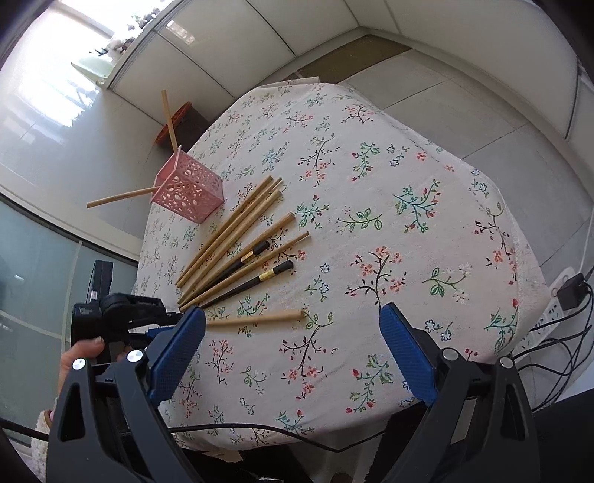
the depth at the surface at (336, 349), in cm?
17.6 centimetres
the depth at the flowery tablecloth seen at (408, 223), in cm?
17.8 centimetres
the depth at the surface at (401, 234), in cm?
17.9 centimetres
the depth at the surface at (442, 353), in cm?
6.5 centimetres
the depth at the surface at (180, 109), in cm?
93.7 centimetres
the depth at the surface at (443, 167), in cm?
17.4 centimetres
